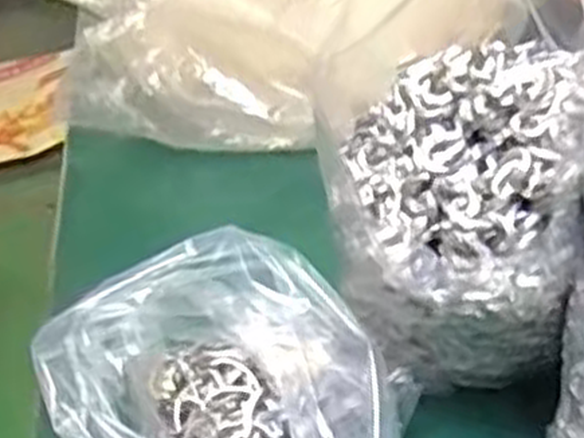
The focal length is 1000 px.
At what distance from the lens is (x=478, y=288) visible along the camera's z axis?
0.385 meters

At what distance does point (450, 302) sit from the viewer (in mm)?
397

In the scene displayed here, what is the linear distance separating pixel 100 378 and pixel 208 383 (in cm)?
5.7

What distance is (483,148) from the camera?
0.404 meters

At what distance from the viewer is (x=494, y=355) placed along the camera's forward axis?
1.506 ft

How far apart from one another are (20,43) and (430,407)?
184.8 cm

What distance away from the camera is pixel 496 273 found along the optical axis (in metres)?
0.388

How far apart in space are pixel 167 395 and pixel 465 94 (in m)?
0.202

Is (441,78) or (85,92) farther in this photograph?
(85,92)

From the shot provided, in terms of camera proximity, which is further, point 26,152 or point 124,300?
point 26,152

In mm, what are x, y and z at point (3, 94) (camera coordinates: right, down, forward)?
(-573, -245, 2045)

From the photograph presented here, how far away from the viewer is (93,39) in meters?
0.689

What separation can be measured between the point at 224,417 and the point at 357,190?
121 mm

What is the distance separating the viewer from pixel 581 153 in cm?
38.9

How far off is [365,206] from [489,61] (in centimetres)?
7.9

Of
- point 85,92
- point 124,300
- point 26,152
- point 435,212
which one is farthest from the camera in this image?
point 26,152

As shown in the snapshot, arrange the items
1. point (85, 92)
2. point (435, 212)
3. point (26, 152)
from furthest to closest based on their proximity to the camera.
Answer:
point (26, 152)
point (85, 92)
point (435, 212)

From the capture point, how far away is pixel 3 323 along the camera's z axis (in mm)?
1596

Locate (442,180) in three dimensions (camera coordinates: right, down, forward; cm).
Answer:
(6.1, -1.5, 40.4)

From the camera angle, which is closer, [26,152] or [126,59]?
[126,59]

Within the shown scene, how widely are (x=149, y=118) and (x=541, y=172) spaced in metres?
0.357

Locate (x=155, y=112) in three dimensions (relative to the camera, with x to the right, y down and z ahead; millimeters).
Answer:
(-91, -71, 682)

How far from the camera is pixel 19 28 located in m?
2.175
